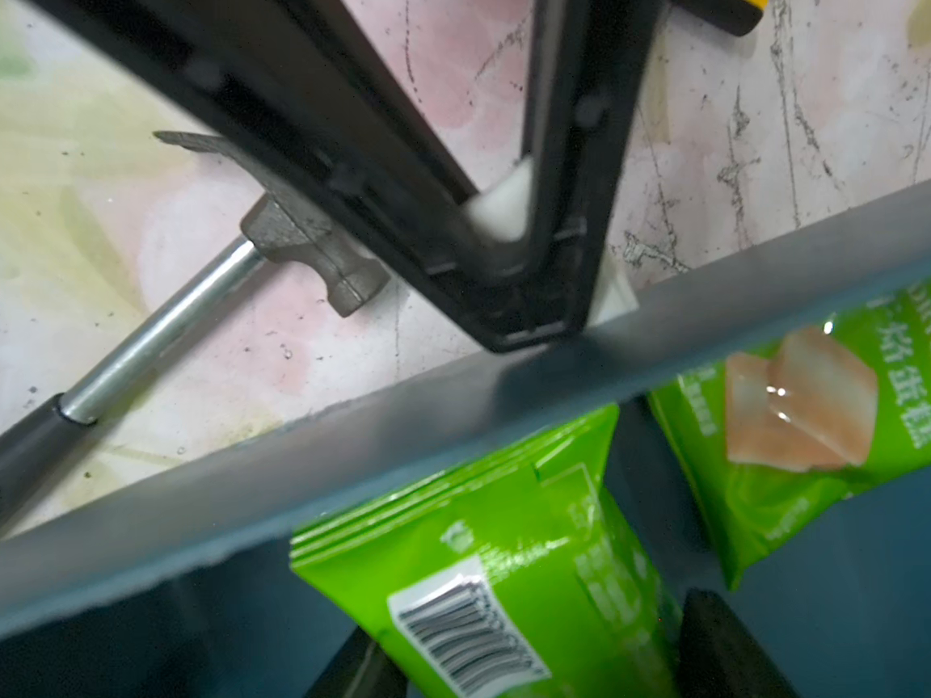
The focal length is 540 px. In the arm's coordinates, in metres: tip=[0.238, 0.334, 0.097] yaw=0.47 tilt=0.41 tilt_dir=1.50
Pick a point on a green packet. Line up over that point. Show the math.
Green packet: pixel (512, 622)
Where the gripper would land: (544, 628)
Gap right in the image: about -0.008 m
Gap up in the image: about 0.012 m
Image right, in the arm's axes = (cos(yaw), sin(yaw)) = (cos(0.47), sin(0.47)) = (0.892, 0.453)
Image up, in the arm's axes = (-sin(yaw), cos(yaw)) = (-0.453, 0.892)
Move = gap right * image right + gap up * image up = -0.008 * (0.892, 0.453) + 0.012 * (-0.453, 0.892) = (-0.013, 0.007) m
Target = tip + move = (0.238, 0.334) + (-0.013, 0.007) = (0.225, 0.341) m
Length of the move = sqrt((-0.013)^2 + 0.007^2) = 0.015 m
Lined up already (within 0.02 m)? 0.015 < 0.02, so yes
